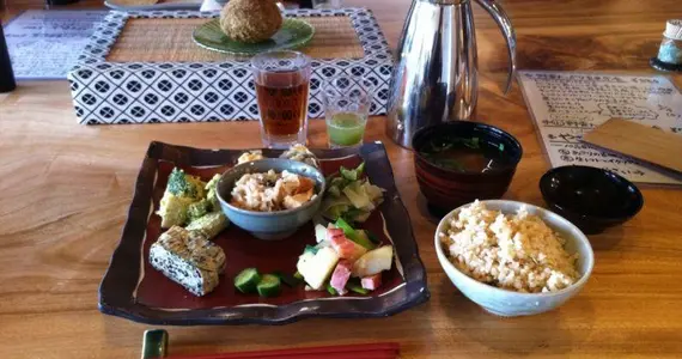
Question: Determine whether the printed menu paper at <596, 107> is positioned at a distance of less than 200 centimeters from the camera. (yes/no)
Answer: Yes.

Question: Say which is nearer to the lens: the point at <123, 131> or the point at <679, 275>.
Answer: The point at <679, 275>.

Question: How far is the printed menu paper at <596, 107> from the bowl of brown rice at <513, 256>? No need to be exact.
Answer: 37 centimeters.

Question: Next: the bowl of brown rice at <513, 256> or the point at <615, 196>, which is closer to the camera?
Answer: The bowl of brown rice at <513, 256>.

